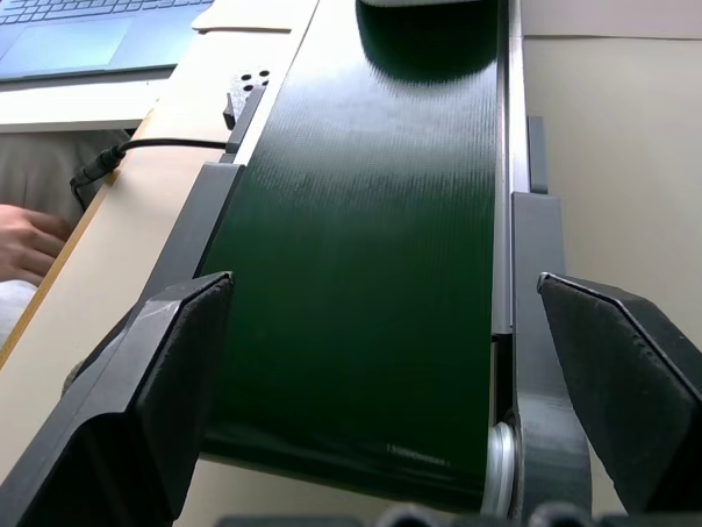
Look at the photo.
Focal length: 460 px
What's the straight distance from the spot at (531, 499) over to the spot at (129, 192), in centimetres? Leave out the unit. 22.7
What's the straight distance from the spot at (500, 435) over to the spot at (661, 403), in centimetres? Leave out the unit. 4.2
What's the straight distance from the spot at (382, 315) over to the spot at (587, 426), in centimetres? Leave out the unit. 5.4
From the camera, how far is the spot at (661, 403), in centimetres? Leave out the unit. 6.4
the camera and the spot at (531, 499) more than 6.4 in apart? no
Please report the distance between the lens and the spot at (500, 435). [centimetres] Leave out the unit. 10.0
